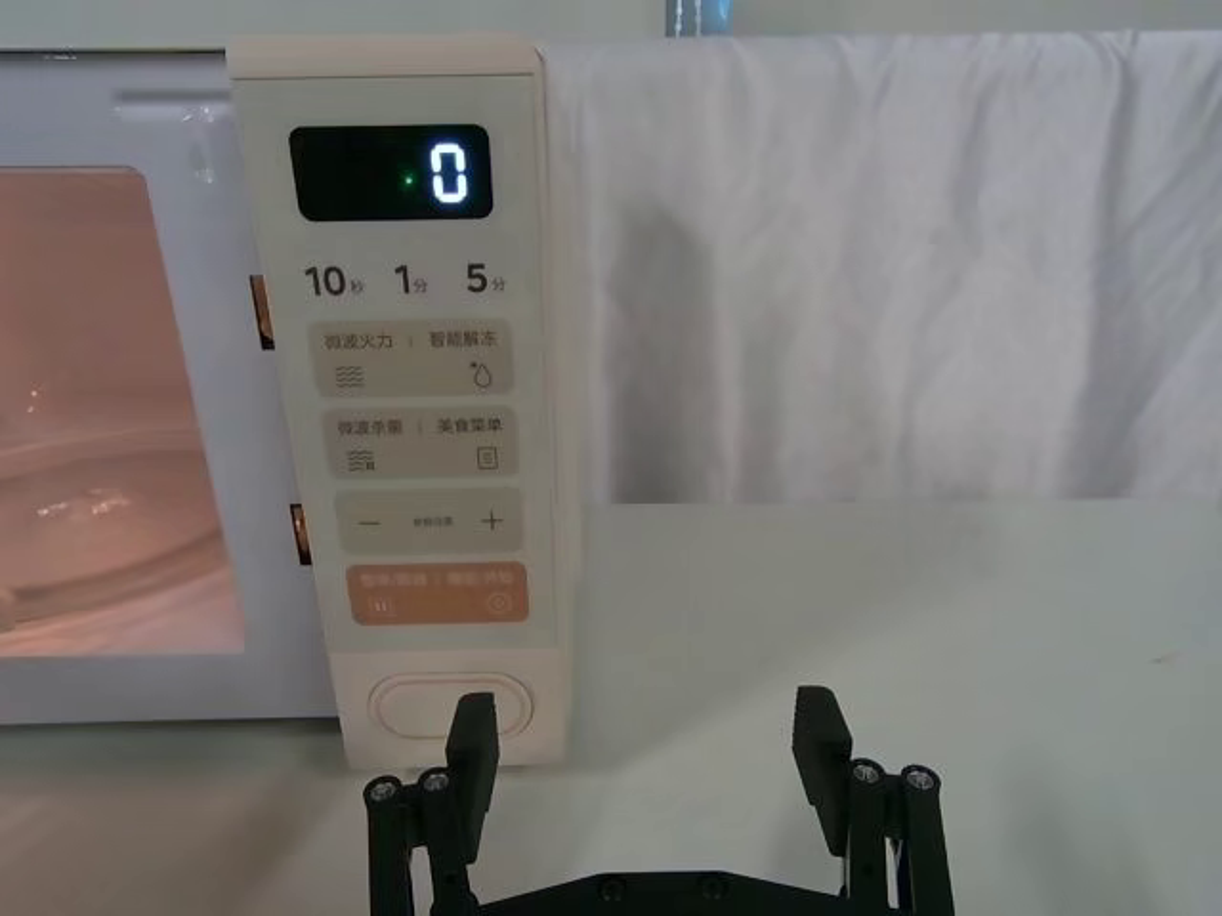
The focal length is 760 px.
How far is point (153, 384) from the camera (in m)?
0.498
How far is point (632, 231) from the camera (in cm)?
54.0
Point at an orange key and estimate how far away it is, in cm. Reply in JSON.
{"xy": [436, 598], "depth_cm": 24.9}
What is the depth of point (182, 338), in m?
0.216
